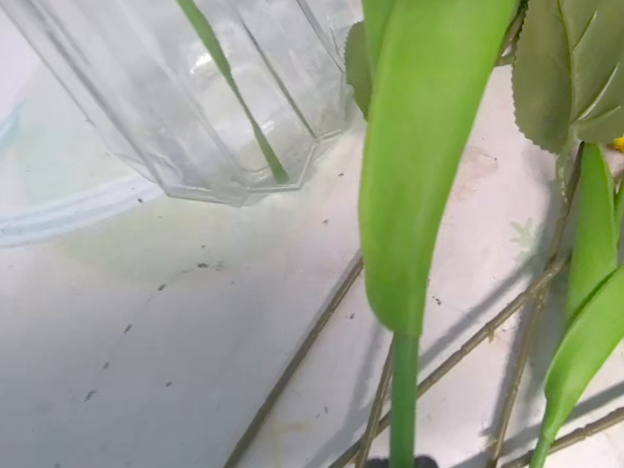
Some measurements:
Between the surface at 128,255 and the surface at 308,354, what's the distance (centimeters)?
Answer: 9.8 cm
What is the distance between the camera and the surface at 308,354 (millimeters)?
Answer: 202 mm
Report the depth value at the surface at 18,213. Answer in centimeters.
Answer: 25.5 cm
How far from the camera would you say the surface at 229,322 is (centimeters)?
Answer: 21.4 cm
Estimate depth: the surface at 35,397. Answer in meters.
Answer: 0.228 m
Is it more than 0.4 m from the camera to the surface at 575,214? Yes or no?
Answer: No
